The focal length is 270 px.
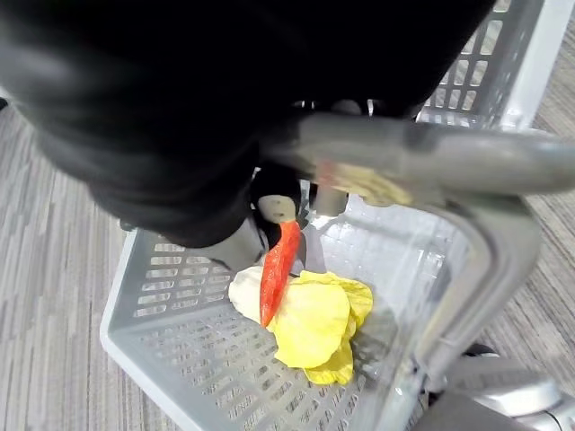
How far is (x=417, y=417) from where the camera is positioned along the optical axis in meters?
0.284

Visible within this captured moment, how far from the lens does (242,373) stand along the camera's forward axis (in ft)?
0.885

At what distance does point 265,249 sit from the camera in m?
0.108

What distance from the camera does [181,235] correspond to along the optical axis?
0.076 m

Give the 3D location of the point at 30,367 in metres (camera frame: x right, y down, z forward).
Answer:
(-0.729, 0.417, 0.774)

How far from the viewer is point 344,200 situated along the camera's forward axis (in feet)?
0.364

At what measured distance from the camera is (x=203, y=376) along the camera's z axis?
0.255m

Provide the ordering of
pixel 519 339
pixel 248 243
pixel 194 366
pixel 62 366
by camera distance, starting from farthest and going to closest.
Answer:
pixel 62 366
pixel 519 339
pixel 194 366
pixel 248 243

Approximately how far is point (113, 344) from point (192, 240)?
25.7cm

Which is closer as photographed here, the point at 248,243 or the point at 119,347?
the point at 248,243

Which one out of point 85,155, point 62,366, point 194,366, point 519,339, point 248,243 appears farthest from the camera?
point 62,366

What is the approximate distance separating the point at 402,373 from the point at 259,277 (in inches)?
8.37

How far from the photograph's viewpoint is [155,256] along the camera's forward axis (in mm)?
290

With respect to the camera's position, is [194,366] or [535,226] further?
[194,366]

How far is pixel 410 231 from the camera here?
0.338 m

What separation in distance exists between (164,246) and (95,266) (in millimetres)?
700

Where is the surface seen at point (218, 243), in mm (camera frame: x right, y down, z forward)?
(-20, 6, 87)

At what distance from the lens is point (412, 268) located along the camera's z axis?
32.8 centimetres

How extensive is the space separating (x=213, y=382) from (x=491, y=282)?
0.251 meters

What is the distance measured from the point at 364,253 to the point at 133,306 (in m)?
0.277

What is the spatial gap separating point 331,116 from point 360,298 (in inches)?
12.00

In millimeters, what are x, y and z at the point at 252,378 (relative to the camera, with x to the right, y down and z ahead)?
(-28, 153, 269)
